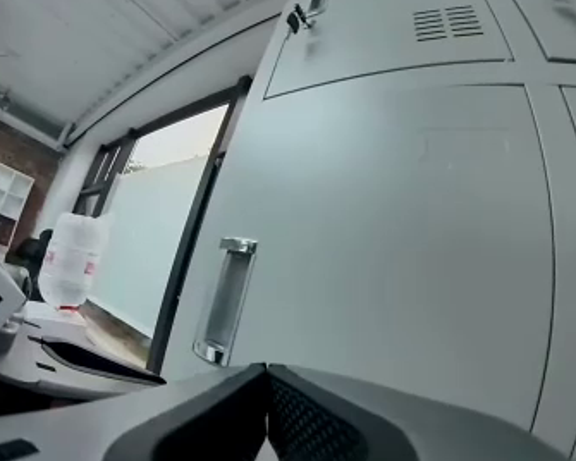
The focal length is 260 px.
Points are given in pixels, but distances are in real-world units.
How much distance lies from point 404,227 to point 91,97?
3.815 m

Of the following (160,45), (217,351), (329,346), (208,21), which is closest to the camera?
(329,346)

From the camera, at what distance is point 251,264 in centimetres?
21.6

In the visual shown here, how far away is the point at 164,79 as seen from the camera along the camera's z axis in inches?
74.43

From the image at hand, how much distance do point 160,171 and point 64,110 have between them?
2.627 meters

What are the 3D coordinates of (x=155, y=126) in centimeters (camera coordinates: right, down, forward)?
(-136.4, -110.4, 242.5)

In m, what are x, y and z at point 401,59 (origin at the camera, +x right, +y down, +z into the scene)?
(0.111, -0.165, 0.219)

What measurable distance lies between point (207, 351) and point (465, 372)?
19.1cm

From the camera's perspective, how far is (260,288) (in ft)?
0.672

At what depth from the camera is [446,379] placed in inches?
4.92

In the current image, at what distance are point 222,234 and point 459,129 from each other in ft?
0.724

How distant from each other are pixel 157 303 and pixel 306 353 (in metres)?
1.577

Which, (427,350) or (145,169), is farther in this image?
(145,169)

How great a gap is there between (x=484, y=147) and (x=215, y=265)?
23.9cm

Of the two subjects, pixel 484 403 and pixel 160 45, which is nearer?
pixel 484 403

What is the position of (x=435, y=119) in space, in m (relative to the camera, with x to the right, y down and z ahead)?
(0.116, -0.087, 0.183)

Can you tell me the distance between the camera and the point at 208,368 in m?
0.198

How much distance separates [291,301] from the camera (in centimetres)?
18.8

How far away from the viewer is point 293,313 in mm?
184

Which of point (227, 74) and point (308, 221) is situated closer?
point (308, 221)

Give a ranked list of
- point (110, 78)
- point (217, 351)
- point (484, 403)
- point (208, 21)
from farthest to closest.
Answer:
point (110, 78) → point (208, 21) → point (217, 351) → point (484, 403)

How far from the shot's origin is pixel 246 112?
0.303 m

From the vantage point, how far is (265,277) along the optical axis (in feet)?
0.675
